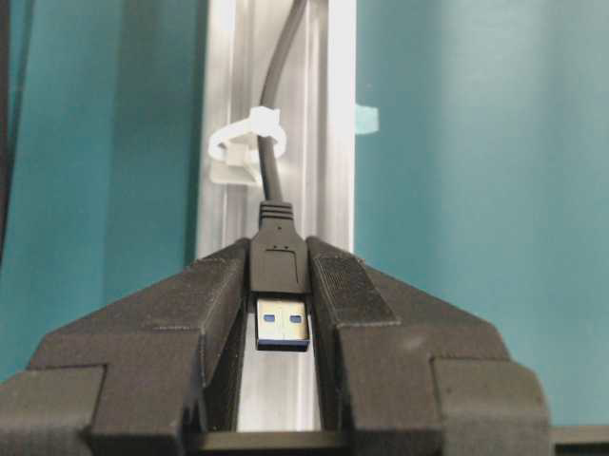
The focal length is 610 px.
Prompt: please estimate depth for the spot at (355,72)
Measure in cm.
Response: Approximately 27.7 centimetres.

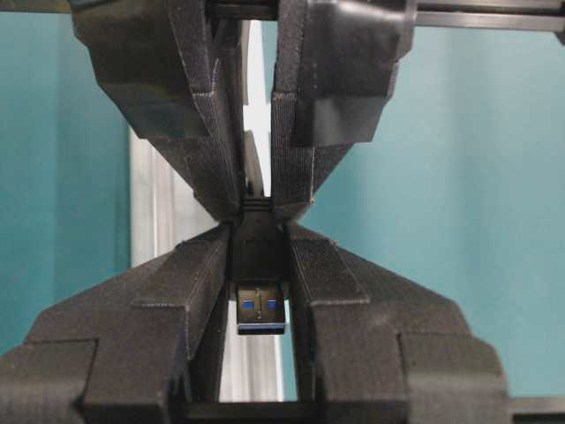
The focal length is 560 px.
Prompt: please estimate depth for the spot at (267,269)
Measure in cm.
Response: Approximately 14.1 centimetres.

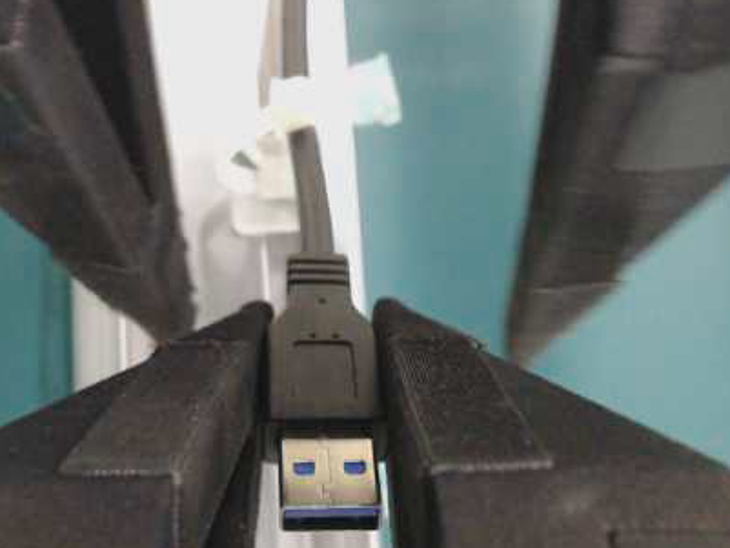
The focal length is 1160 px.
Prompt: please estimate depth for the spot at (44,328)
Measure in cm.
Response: Approximately 27.2 centimetres.

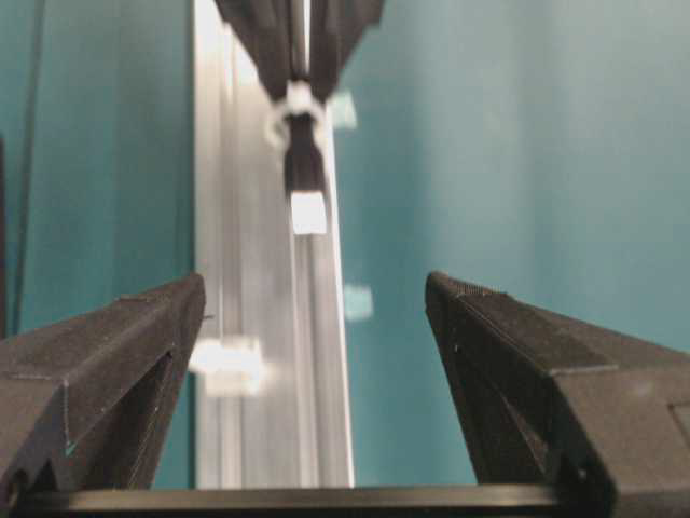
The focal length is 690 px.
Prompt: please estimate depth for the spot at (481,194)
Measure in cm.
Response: Approximately 31.9 centimetres.

